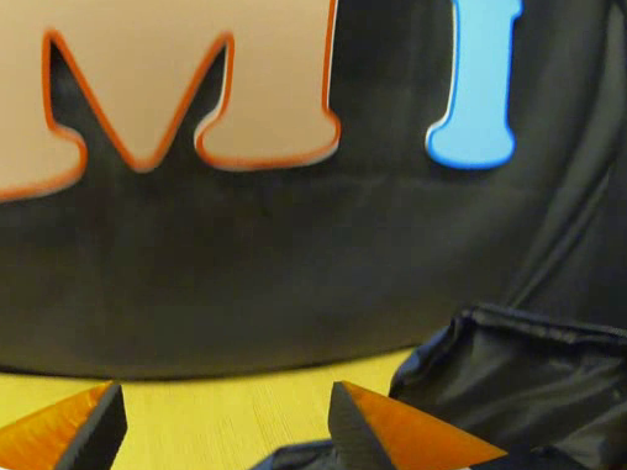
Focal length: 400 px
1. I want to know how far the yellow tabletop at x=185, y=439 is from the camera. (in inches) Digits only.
15.7
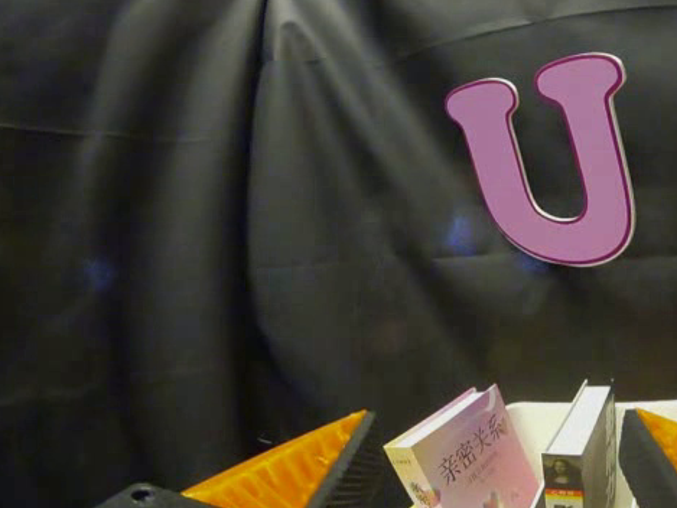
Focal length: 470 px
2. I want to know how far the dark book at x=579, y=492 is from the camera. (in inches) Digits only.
9.4
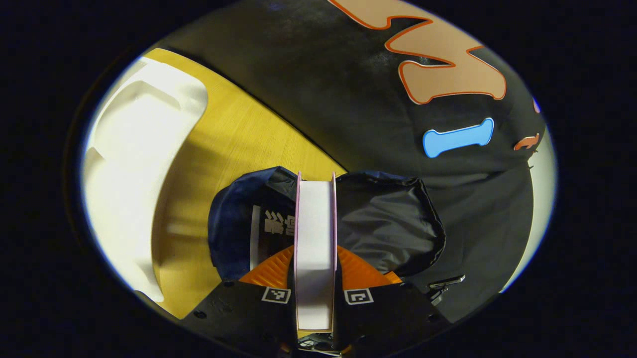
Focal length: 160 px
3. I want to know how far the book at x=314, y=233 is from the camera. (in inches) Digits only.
4.7
